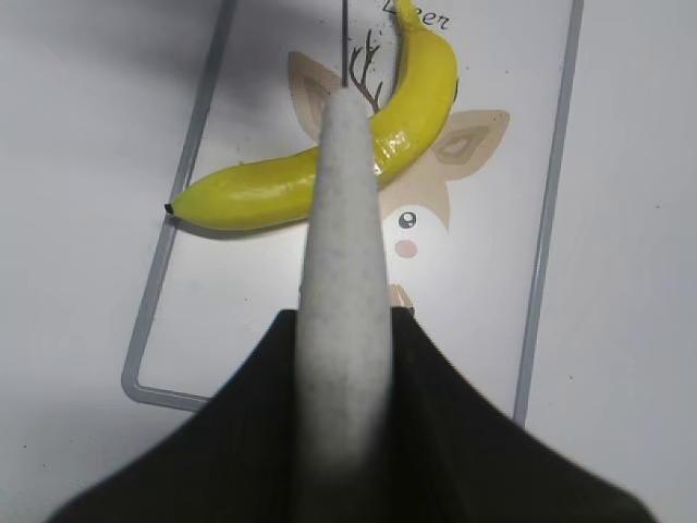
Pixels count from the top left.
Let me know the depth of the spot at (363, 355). Roughly 0.091 m.
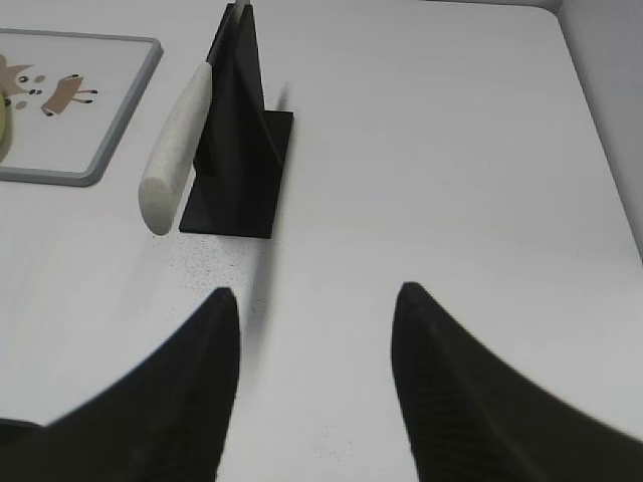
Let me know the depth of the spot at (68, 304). Roughly 0.383 m.
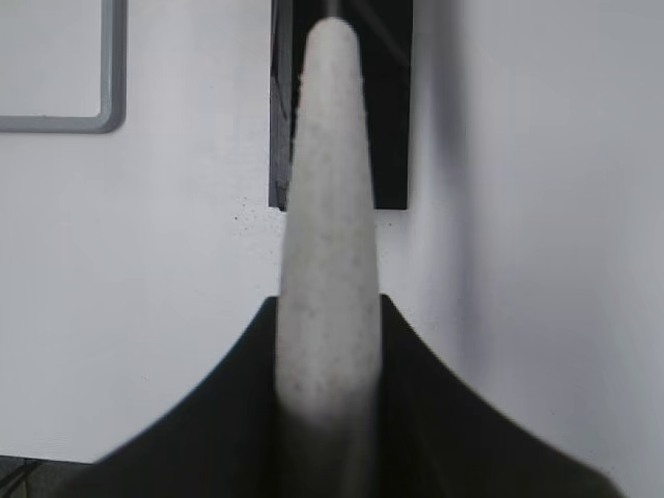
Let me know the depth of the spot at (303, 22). Roughly 0.164 m.
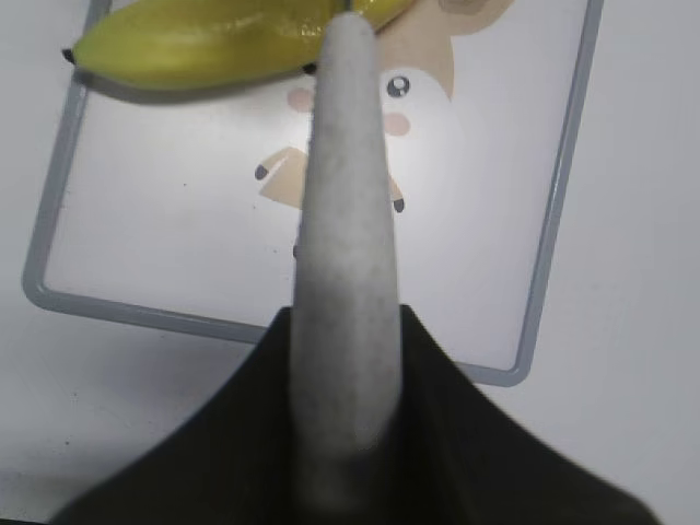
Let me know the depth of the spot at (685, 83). Roughly 0.268 m.
